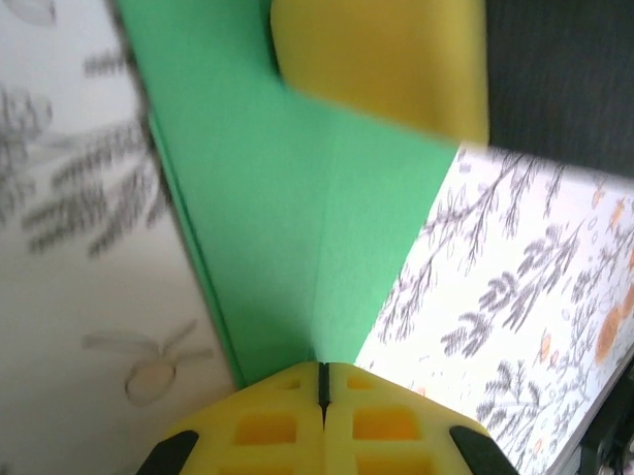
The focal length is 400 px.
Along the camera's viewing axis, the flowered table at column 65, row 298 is 2 in out.
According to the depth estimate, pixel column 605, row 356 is 11 in from the camera.
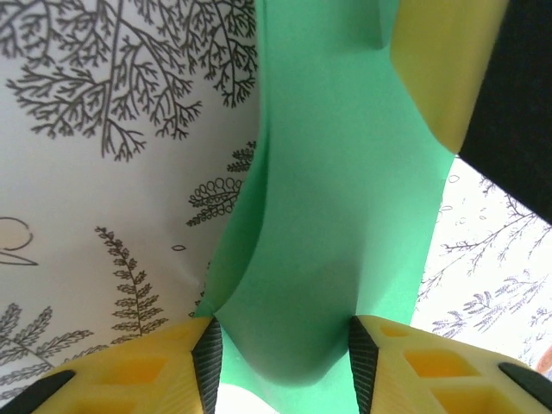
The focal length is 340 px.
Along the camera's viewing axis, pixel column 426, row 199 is 5 in out.
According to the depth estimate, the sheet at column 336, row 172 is 4 in from the camera.
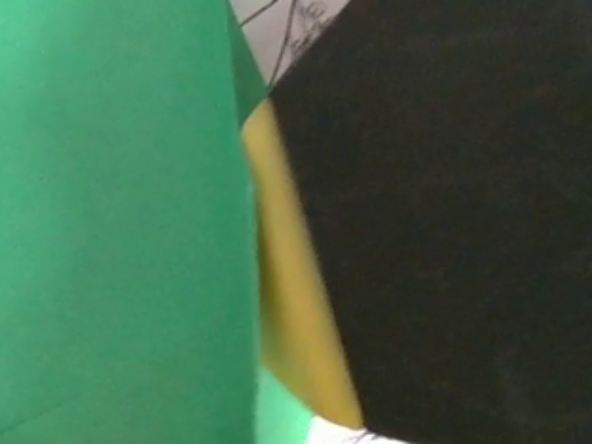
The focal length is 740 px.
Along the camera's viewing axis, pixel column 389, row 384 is 3 in out.
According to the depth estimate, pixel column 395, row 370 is 3 in from the camera.
